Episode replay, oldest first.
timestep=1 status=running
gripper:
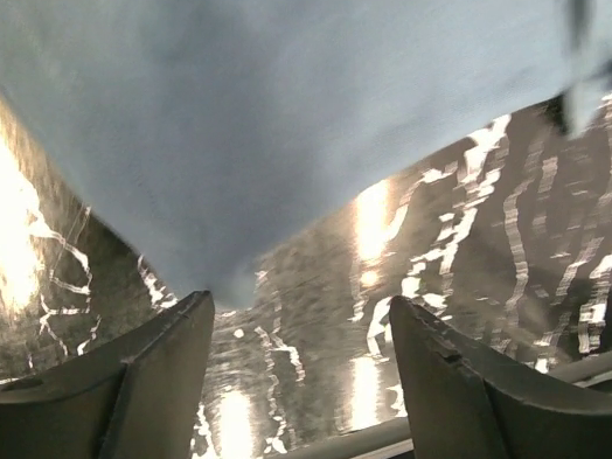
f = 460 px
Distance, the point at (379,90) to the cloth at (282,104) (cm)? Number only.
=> 4.3
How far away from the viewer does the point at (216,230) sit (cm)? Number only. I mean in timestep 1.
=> 18.9
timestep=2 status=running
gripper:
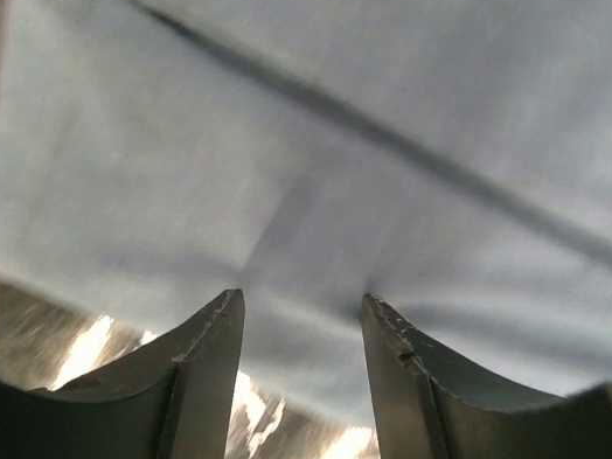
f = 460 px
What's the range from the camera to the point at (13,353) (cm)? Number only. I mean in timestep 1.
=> 17.4
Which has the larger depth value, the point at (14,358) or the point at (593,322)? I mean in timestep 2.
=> point at (14,358)
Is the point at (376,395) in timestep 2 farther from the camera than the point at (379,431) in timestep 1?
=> No
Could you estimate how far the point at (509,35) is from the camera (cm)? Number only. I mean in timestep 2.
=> 12.4
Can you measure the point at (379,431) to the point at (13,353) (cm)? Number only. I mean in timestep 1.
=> 19.6
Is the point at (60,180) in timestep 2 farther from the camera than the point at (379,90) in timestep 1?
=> No
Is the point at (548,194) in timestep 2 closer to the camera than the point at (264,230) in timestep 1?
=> Yes
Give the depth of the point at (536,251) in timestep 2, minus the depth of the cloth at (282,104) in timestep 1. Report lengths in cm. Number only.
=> -3.6
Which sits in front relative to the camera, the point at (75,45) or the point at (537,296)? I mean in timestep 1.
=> point at (75,45)
